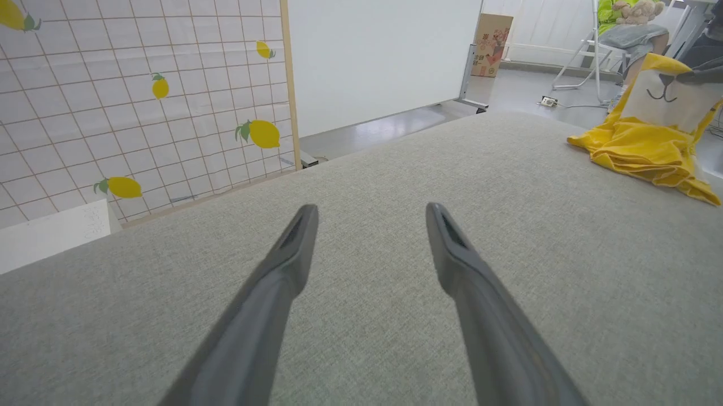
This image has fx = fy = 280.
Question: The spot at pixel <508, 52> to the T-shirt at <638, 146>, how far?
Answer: approximately 308.5 centimetres

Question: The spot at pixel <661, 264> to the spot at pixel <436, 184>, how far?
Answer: approximately 18.6 centimetres

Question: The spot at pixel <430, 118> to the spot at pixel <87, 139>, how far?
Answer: approximately 135.3 centimetres

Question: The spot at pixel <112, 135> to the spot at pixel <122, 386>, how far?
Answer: approximately 61.6 centimetres

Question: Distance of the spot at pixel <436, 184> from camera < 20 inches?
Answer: yes

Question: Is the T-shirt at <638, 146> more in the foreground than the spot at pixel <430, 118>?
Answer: yes

